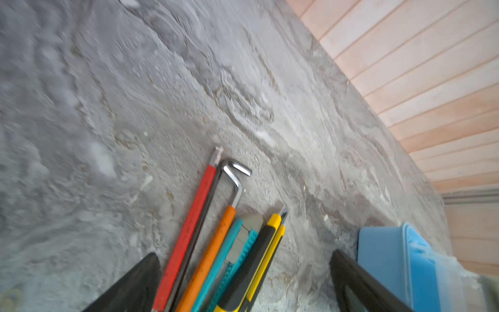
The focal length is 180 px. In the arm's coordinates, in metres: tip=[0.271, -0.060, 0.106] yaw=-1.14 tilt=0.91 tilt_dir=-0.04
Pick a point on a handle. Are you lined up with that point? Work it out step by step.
Handle: pixel (207, 263)
Going straight down, the gripper lands at: (194, 244)
Offset right in the picture ≈ 0.013 m
Offset up in the picture ≈ -0.016 m
Picture right, in the arm's axes = (cos(yaw), sin(yaw)) = (cos(-1.14), sin(-1.14)) = (0.418, -0.909)
Picture up, in the arm's axes = (-sin(yaw), cos(yaw)) = (0.909, 0.418)
Move = offset right * picture right + offset up * picture up = 0.013 * (0.418, -0.909) + (-0.016) * (0.909, 0.418) = (-0.009, -0.019) m
Goal = tip + move = (0.271, -0.060) + (-0.009, -0.019) = (0.262, -0.079) m
Length of the move = sqrt((-0.009)^2 + (-0.019)^2) = 0.021 m
Lined up (within 0.02 m)? 0.021 >= 0.02, so no
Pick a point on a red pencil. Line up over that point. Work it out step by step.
Red pencil: pixel (170, 273)
Going straight down, the gripper lands at: (194, 244)
Offset right in the picture ≈ -0.019 m
Offset up in the picture ≈ -0.021 m
Picture right, in the arm's axes = (cos(yaw), sin(yaw)) = (cos(-1.14), sin(-1.14)) = (0.418, -0.909)
Picture up, in the arm's axes = (-sin(yaw), cos(yaw)) = (0.909, 0.418)
Move = offset right * picture right + offset up * picture up = -0.019 * (0.418, -0.909) + (-0.021) * (0.909, 0.418) = (-0.027, 0.008) m
Goal = tip + move = (0.271, -0.060) + (-0.027, 0.008) = (0.244, -0.052) m
Length of the move = sqrt((-0.027)^2 + 0.008^2) = 0.028 m
Lined up before moving (within 0.02 m)? 0.028 >= 0.02, so no
